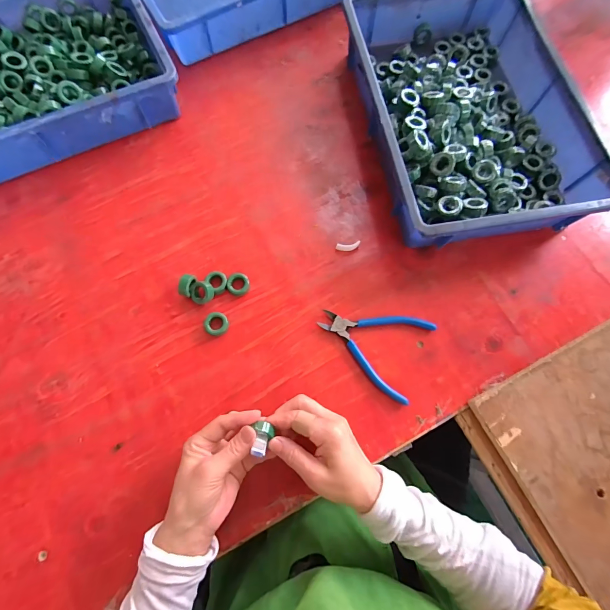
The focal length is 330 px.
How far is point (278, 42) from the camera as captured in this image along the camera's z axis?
23.25 inches

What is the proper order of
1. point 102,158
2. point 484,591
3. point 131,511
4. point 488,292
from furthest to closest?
1. point 102,158
2. point 488,292
3. point 131,511
4. point 484,591

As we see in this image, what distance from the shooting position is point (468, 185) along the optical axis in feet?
1.49

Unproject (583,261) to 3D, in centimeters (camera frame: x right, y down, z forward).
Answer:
(39.9, -6.3, 48.3)

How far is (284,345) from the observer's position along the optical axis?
0.43 metres

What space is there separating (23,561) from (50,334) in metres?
0.26

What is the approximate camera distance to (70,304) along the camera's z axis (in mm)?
442

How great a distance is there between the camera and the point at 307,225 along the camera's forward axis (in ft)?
1.59

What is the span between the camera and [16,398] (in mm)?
405

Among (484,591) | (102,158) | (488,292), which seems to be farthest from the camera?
(102,158)

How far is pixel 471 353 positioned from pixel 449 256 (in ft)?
0.46

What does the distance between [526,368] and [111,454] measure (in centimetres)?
53.1

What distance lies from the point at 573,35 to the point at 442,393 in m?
0.72

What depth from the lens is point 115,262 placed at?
462mm

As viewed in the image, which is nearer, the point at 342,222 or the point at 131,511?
the point at 131,511

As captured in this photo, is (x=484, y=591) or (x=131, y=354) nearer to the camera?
(x=484, y=591)

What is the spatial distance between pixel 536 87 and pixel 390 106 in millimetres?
232

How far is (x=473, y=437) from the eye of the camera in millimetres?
419

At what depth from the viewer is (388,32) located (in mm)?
574

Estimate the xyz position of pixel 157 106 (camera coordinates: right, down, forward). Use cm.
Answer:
(-23.0, -30.9, 50.2)

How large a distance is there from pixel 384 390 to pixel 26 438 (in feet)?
1.48

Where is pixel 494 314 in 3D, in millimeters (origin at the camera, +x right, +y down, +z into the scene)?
(257, 14, 453)
